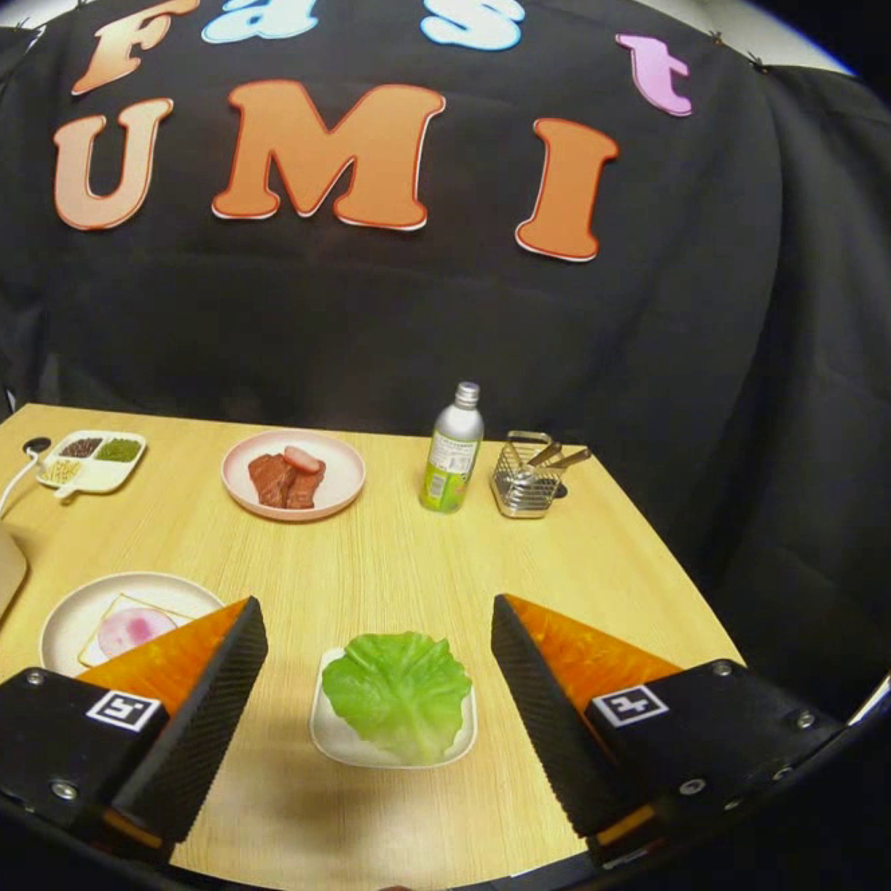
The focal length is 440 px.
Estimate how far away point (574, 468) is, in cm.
77.4
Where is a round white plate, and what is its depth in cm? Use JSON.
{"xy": [342, 483], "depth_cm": 64.1}
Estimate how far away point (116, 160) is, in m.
0.588
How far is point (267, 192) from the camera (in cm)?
63.6
